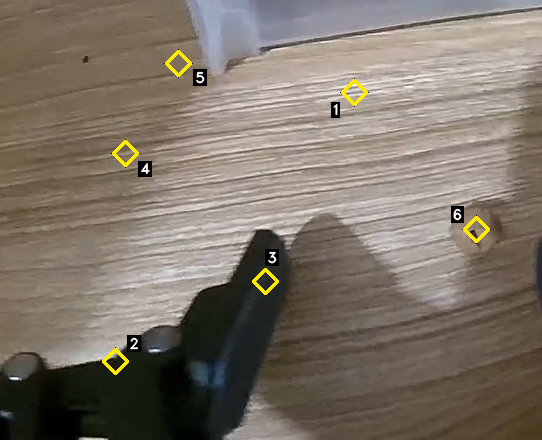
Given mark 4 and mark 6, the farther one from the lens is mark 4.
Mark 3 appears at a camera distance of 4.1 in.
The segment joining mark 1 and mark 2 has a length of 4.6 in.
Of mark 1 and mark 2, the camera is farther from mark 1.
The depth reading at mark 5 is 7.0 in.
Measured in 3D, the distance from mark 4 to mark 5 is 1.6 in.
